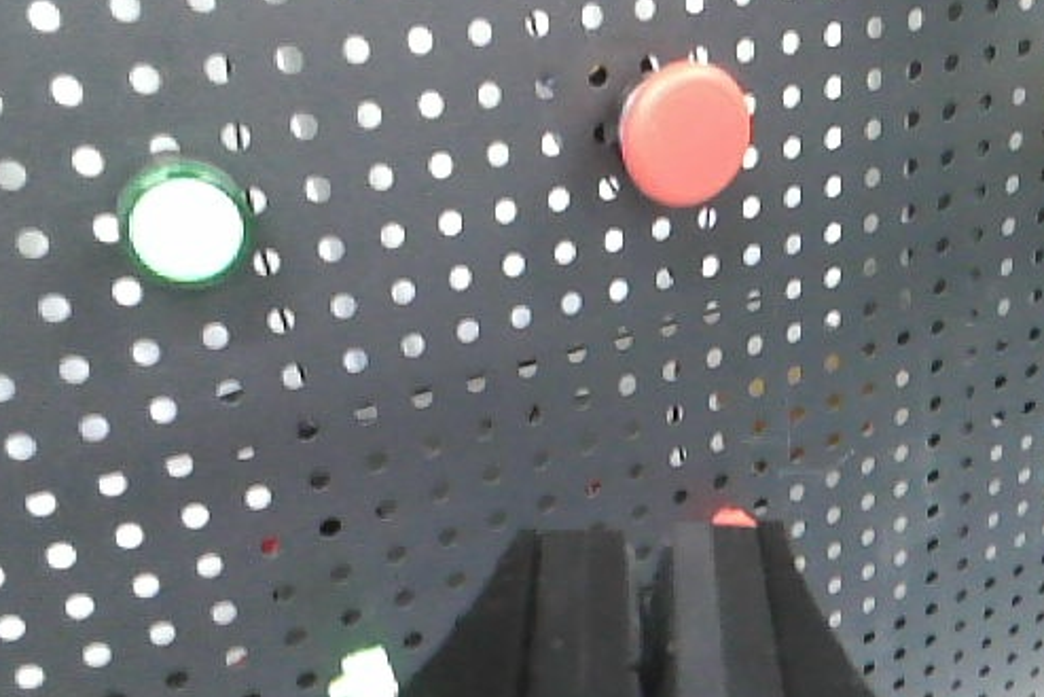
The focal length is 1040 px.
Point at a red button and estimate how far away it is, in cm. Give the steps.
Location: (685, 117)
Edge pixels: (686, 62), (686, 206)
Span in the image = 206 − 62 = 144 px
Actual span ≈ 3.8 cm
Depth = focal length × actual span ÷ span in the image = 1040 × 3.8 ÷ 144 = 27.4 cm
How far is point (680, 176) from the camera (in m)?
0.279
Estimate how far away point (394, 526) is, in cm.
30.2
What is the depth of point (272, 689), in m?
0.302
